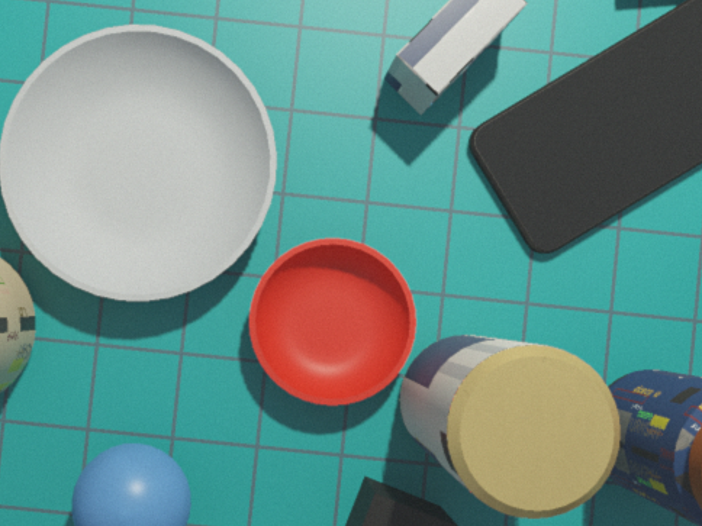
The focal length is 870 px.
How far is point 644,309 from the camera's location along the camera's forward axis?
0.47 metres

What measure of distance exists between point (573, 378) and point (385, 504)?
11.9cm

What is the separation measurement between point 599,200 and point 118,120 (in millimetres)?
249

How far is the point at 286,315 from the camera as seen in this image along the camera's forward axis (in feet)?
1.46

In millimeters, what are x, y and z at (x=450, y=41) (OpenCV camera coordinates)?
(46, -104, 418)

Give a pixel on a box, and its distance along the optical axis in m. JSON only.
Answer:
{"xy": [454, 38], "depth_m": 0.419}

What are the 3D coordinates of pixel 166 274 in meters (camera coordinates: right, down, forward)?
(-0.092, 0.006, 0.428)

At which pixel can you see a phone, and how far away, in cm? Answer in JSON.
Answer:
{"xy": [630, 119], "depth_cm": 46.3}

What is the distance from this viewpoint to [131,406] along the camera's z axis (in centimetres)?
43.8

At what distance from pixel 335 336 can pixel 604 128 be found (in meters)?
0.17

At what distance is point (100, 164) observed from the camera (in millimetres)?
438

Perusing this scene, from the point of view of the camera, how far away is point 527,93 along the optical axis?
0.47 metres

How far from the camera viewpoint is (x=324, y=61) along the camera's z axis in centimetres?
45.7

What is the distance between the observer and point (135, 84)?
0.44 m

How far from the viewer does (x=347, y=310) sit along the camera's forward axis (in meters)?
0.45
